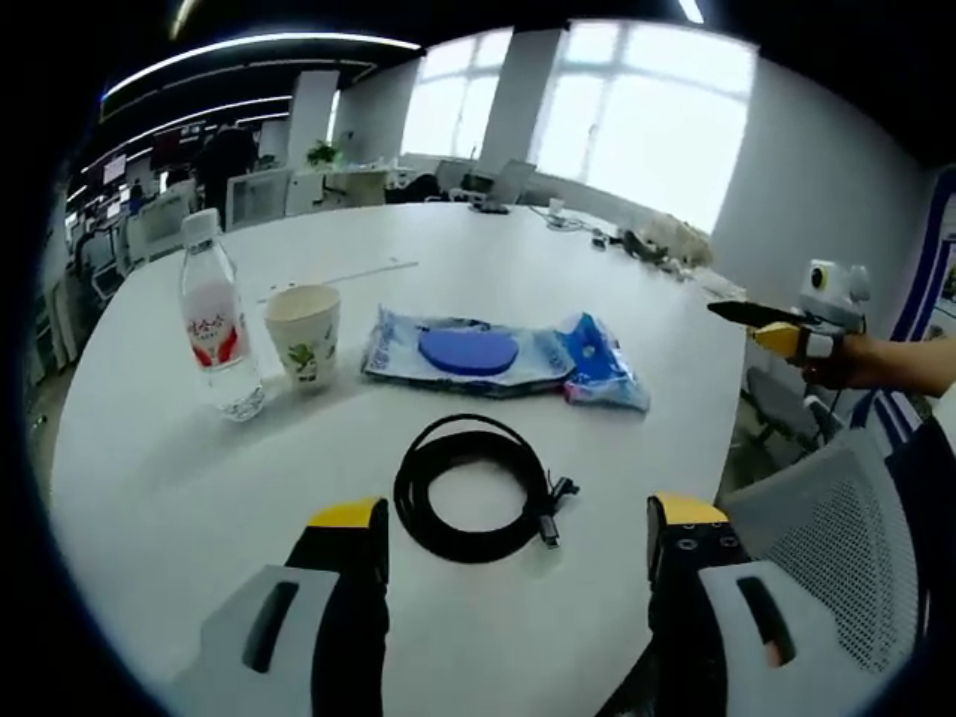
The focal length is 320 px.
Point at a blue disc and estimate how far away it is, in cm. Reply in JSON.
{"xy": [456, 351], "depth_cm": 32.8}
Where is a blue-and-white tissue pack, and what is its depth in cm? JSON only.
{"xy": [553, 366], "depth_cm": 33.3}
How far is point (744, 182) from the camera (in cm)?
138.8
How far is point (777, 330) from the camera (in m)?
0.187
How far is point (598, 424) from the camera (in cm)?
30.2
